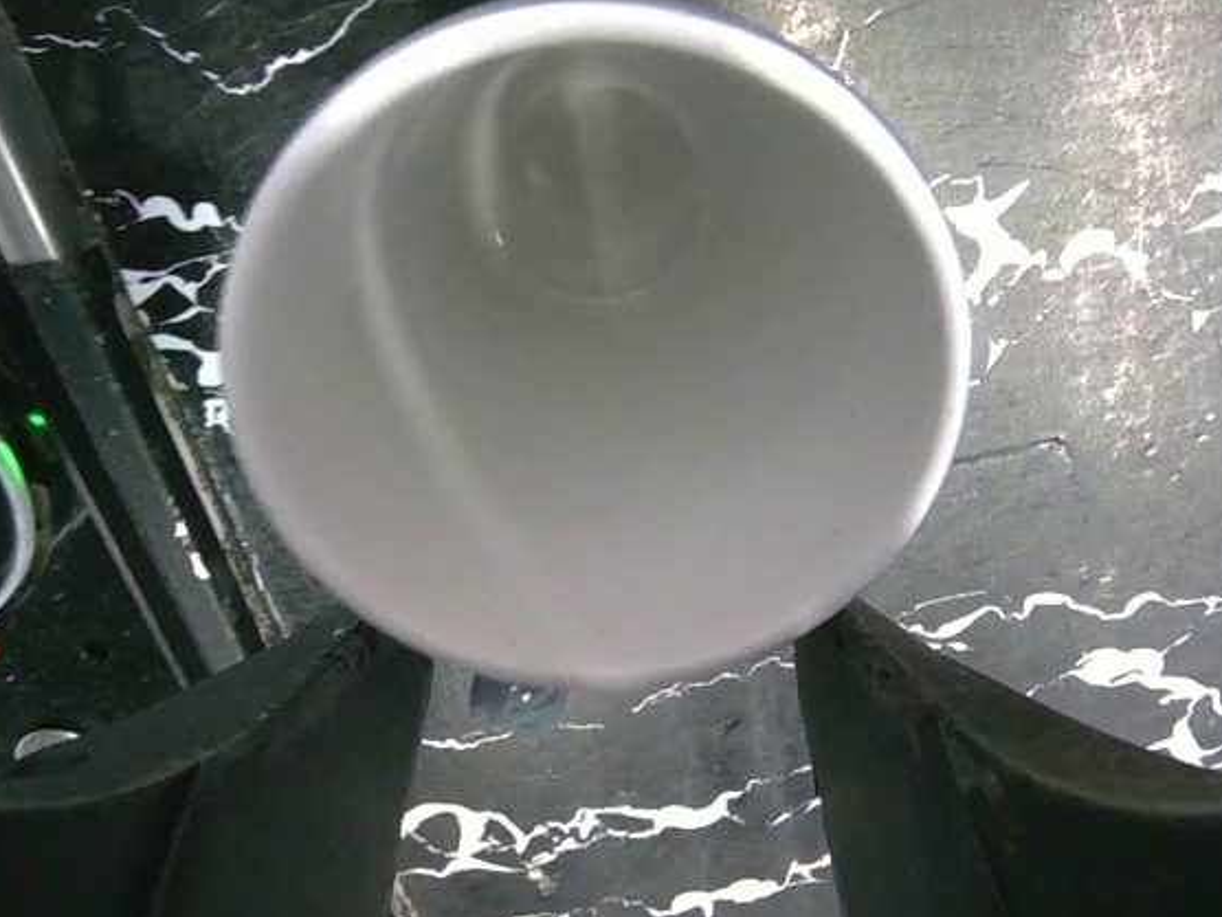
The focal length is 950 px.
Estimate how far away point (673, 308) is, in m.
0.145
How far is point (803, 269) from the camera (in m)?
0.113
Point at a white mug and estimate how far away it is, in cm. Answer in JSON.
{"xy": [596, 326], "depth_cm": 14.9}
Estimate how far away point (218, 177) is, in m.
0.161
